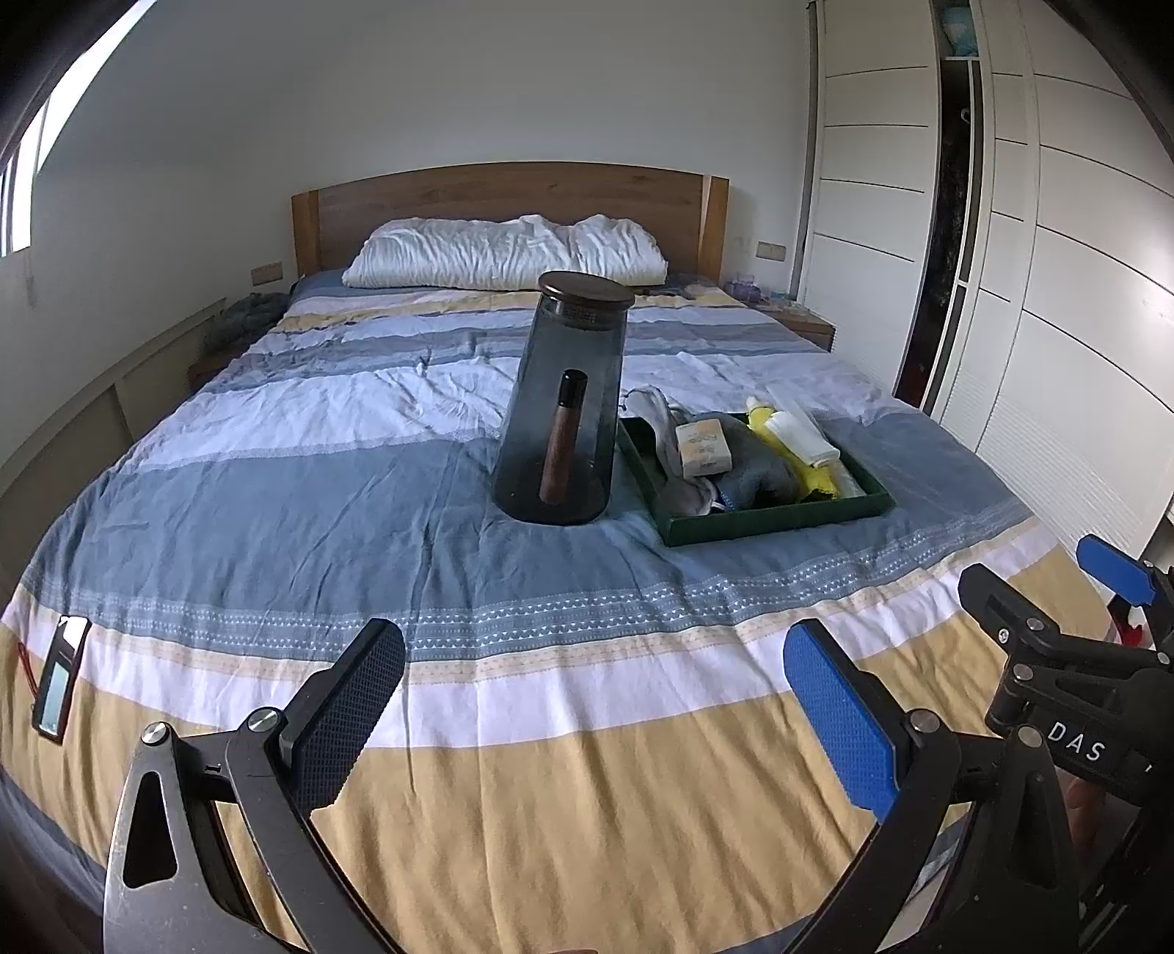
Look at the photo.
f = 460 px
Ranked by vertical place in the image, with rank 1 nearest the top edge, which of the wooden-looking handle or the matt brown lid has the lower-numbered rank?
the matt brown lid
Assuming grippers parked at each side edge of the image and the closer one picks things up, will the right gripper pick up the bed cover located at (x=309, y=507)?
no
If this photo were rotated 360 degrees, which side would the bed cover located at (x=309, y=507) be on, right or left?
left
